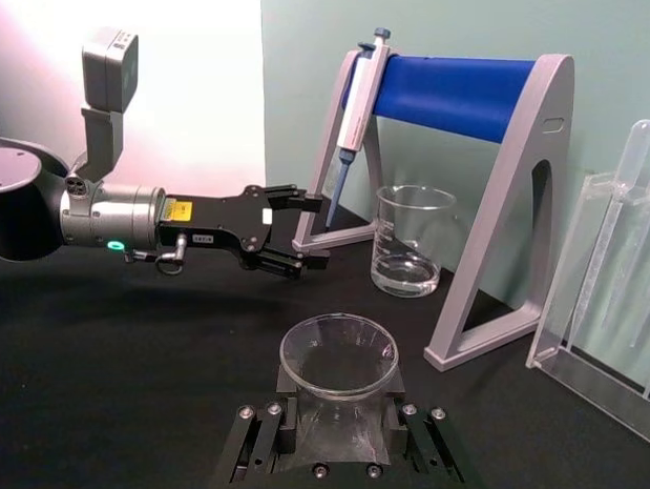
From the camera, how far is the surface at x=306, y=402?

Approximately 5.6in.

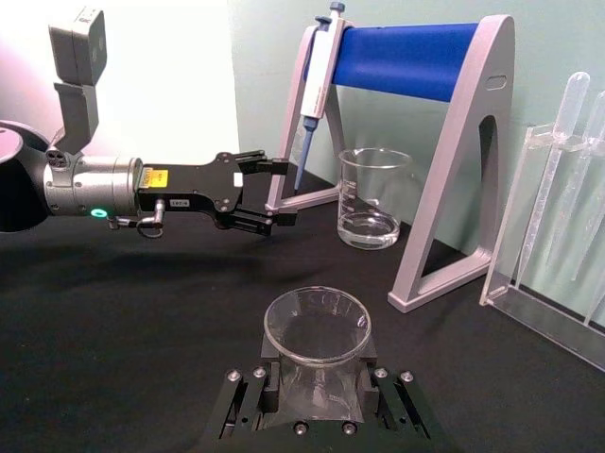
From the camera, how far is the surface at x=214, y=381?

Approximately 12.0in.

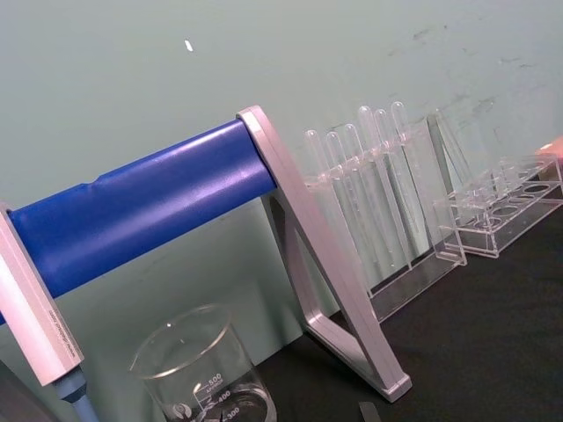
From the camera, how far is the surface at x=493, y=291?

Approximately 15.6in.

